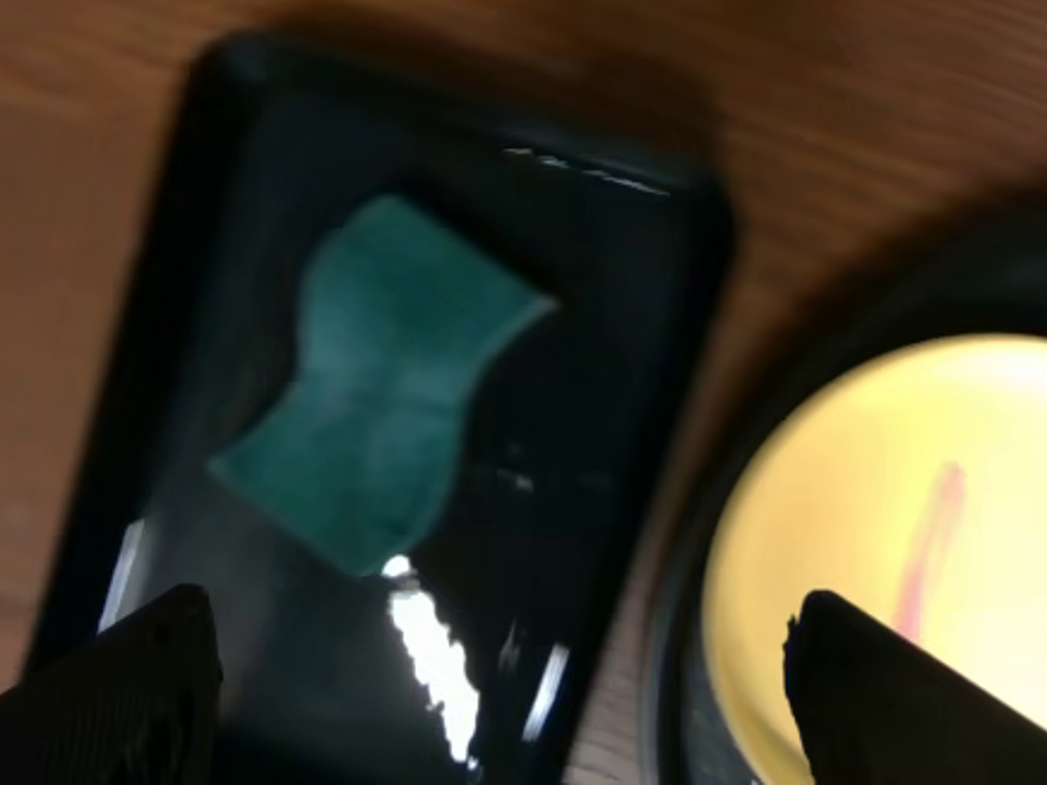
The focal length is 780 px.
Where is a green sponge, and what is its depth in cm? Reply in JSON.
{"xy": [414, 306], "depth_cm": 26.0}
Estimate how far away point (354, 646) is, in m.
0.296
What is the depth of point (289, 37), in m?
0.285
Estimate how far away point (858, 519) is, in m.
0.271
